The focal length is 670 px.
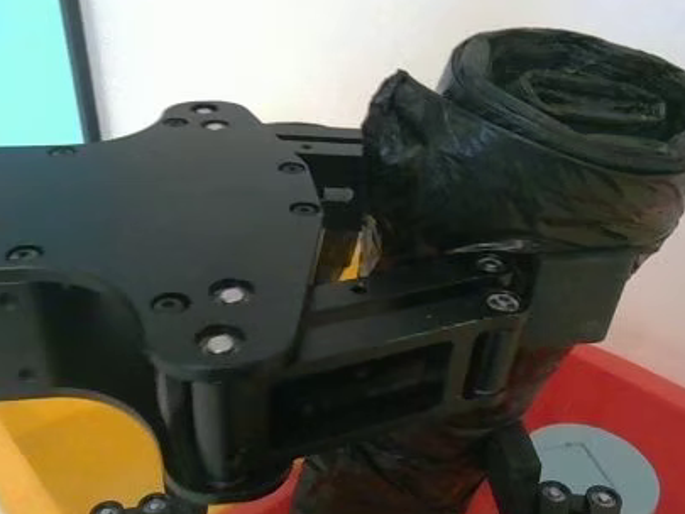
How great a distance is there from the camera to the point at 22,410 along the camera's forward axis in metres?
0.404

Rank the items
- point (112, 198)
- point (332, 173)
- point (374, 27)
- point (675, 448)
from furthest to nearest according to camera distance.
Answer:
point (374, 27), point (675, 448), point (332, 173), point (112, 198)

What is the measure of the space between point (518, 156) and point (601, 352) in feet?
0.911

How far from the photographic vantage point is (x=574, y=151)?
100mm

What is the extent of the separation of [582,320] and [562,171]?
0.112 ft

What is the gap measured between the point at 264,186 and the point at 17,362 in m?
0.050

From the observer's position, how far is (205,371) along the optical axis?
0.078 meters

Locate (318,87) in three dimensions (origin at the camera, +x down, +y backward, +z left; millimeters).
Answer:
(-130, -517, 19)

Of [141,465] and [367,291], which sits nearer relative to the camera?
[367,291]

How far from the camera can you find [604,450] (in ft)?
0.844

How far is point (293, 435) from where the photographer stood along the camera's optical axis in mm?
96

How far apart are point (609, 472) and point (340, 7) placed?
0.358 meters

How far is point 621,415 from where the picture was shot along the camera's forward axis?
1.097ft

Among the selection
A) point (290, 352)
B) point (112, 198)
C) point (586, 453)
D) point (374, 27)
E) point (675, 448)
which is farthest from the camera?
point (374, 27)

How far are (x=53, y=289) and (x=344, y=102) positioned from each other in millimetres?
430

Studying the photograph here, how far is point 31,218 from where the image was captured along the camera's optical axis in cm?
10.2

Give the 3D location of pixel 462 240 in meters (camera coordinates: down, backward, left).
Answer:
(-0.003, -0.115, -0.020)

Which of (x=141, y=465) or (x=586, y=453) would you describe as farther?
(x=141, y=465)

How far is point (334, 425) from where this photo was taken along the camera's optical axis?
99 millimetres

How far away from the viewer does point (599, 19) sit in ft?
1.126

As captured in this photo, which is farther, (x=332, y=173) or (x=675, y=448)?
(x=675, y=448)

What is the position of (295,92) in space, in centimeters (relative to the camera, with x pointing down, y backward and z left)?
(-13.2, -54.0, 3.8)

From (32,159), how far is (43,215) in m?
0.022
